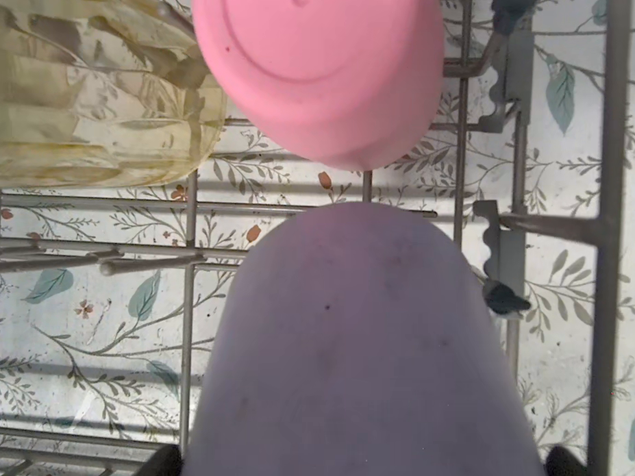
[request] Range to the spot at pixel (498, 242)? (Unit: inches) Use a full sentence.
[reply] The estimated depth of the spot at pixel (498, 242) from the camera is 6in.
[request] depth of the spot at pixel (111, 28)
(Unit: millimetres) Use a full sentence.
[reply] In this image, the depth of the spot at pixel (111, 28) is roughly 150mm.
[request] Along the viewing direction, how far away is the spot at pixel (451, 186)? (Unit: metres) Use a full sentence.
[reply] The spot at pixel (451, 186) lies at roughly 0.25m from the camera.
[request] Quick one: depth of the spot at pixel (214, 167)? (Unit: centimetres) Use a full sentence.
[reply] From the lens, the spot at pixel (214, 167) is about 27cm away.
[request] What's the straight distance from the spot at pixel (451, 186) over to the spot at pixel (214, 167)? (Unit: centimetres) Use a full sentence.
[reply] The real-world distance between the spot at pixel (451, 186) and the spot at pixel (214, 167) is approximately 14cm.
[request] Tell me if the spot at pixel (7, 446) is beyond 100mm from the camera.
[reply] Yes
